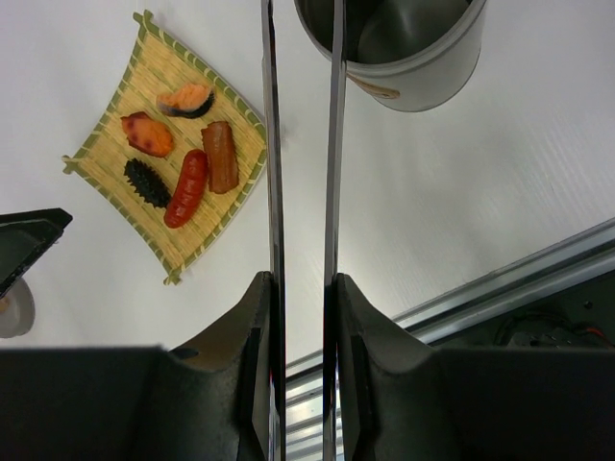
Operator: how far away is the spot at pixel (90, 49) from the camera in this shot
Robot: 458mm
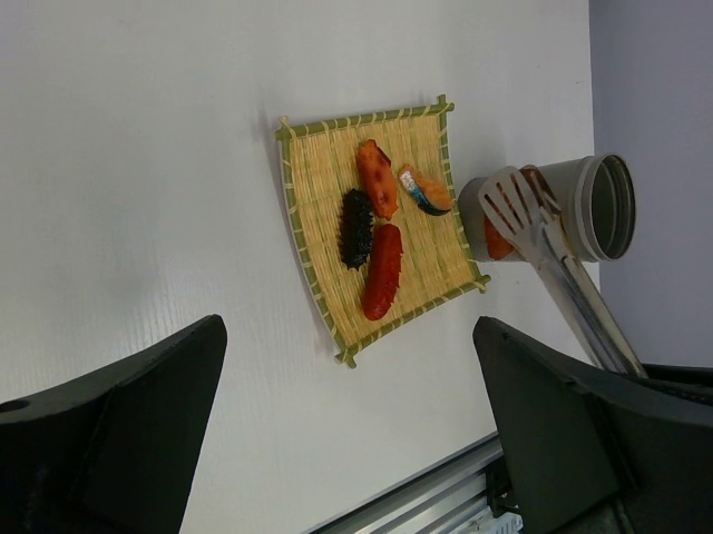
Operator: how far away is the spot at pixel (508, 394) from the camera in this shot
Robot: 120mm
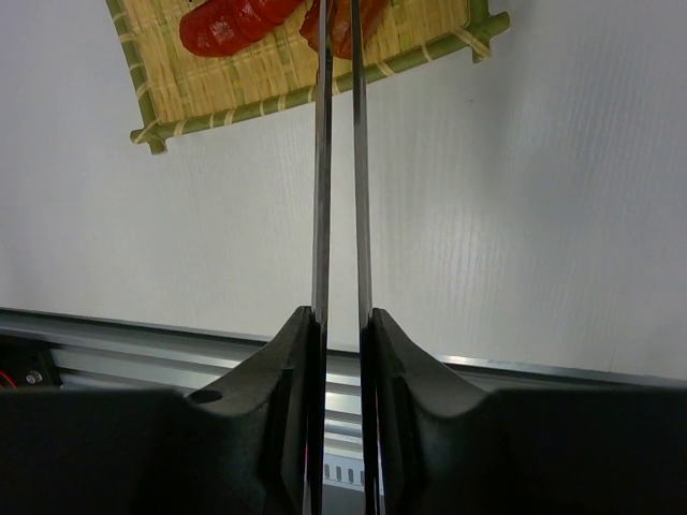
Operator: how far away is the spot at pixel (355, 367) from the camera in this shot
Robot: 323mm
